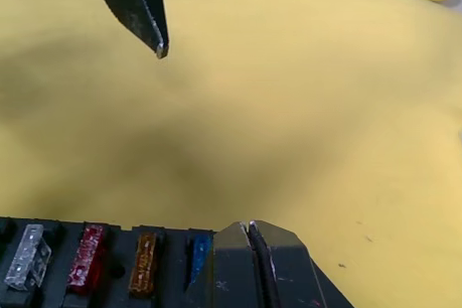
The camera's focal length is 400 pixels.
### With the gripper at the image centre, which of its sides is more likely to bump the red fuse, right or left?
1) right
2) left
2) left

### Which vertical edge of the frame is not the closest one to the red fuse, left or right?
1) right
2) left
1) right

